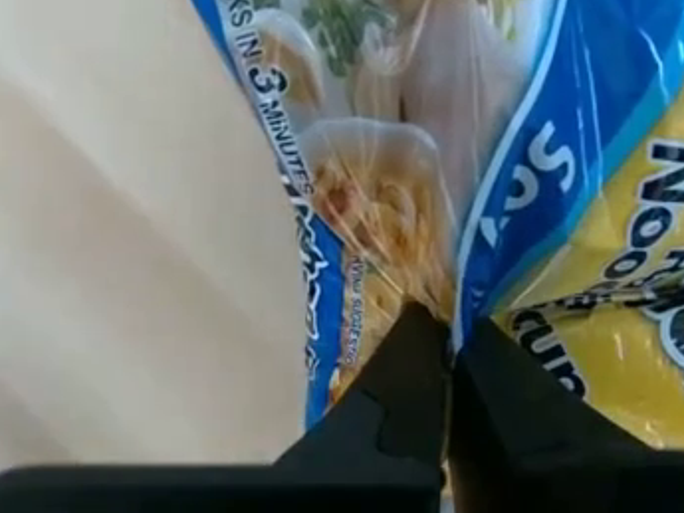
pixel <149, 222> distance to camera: 0.165 metres
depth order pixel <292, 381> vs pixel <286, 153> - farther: Pixel <292, 381>
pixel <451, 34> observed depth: 0.079 metres
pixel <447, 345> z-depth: 0.087 metres
